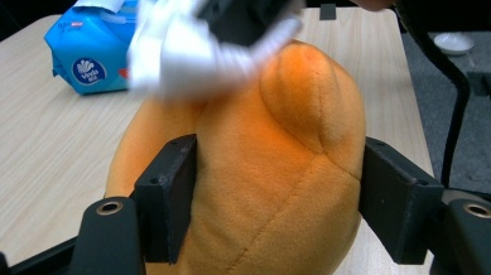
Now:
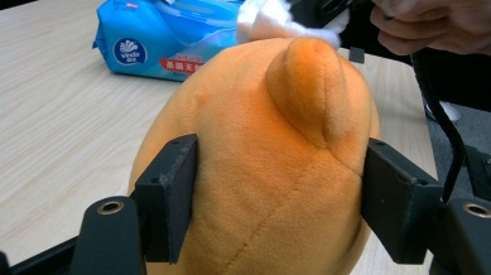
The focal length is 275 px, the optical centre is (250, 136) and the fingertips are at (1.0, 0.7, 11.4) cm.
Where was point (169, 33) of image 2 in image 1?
[119, 43]
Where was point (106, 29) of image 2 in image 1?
[59, 55]
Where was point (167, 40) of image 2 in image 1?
[119, 51]
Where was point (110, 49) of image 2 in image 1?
[70, 73]
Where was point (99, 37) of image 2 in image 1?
[55, 64]
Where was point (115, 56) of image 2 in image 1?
[76, 78]
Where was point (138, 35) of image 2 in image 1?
[90, 53]
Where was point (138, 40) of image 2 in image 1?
[92, 58]
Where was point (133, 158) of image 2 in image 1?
[108, 177]
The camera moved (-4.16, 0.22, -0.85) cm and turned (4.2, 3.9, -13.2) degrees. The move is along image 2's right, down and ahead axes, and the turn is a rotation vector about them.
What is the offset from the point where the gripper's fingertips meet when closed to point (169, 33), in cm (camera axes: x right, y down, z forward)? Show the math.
In image 1: (119, 43)
Lens distortion: small
Corrected for the turn = (119, 43) rotated by (-4.2, -3.9, 13.2) degrees = (122, 33)
Shift in x = 122 - 169 = -47 px
Pixels from centre = 122 - 250 = -128 px
Depth = (focal length × move right - pixels from centre × move ahead) / shift = (275 × (-4.16) - (-128) × (-0.85)) / (-47) = (-1144 - 108.8) / (-47) = -1252.8 / (-47) = 26.7 cm
Right of the camera = (x - centre x) × depth / focal length = (169 - 250) × 26.7 / 275 = -7.9 cm
Down from the camera = (y - centre y) × depth / focal length = (33 - 136) × 26.7 / 275 = -10.0 cm
Offset = (right, down, depth) - fingertips = (-7.9, -10.0, 26.7) - (1.0, 0.7, 11.4) = (-8.9, -10.7, 15.3) cm
Between the fingers? no
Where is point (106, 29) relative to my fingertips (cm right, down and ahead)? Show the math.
In image 1: (59, 55)
Lens distortion: small
Corrected for the turn = (59, 55) rotated by (-4.2, -3.9, 13.2) degrees = (58, 29)
Shift in x = 58 - 106 = -48 px
Pixels from centre = 58 - 250 = -192 px
Depth = (focal length × move right - pixels from centre × move ahead) / shift = (275 × (-4.16) - (-192) × (-0.85)) / (-48) = (-1144 - 163.2) / (-48) = -1307.2 / (-48) = 27.2 cm
Right of the camera = (x - centre x) × depth / focal length = (106 - 250) × 27.2 / 275 = -14.2 cm
Down from the camera = (y - centre y) × depth / focal length = (29 - 136) × 27.2 / 275 = -10.6 cm
Offset = (right, down, depth) - fingertips = (-14.2, -10.6, 27.2) - (1.0, 0.7, 11.4) = (-15.2, -11.3, 15.8) cm
Between the fingers? no
